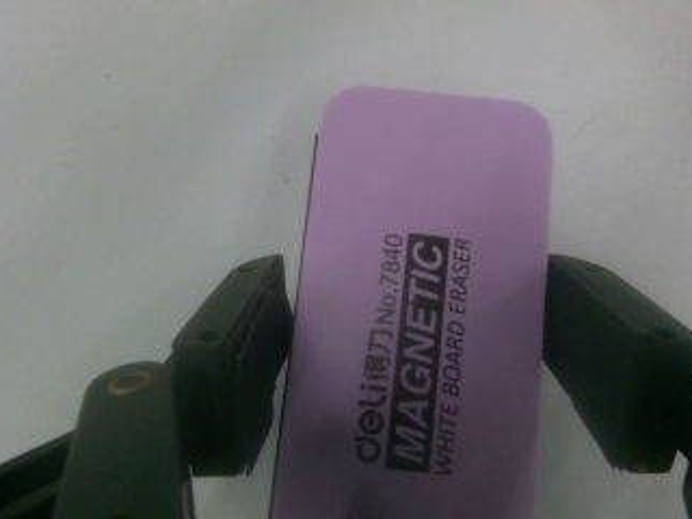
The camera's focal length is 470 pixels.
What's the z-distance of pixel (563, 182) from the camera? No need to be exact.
0.13 m from the camera.
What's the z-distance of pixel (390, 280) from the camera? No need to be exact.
0.08 m from the camera.
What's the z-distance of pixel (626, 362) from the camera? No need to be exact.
0.07 m from the camera.
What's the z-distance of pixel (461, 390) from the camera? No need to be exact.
0.08 m from the camera.
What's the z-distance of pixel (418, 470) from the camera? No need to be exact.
0.08 m from the camera.
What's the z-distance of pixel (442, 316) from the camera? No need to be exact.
0.08 m from the camera.
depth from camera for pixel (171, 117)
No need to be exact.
Its depth is about 0.14 m.
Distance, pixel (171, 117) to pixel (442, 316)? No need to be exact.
The distance is about 0.10 m.
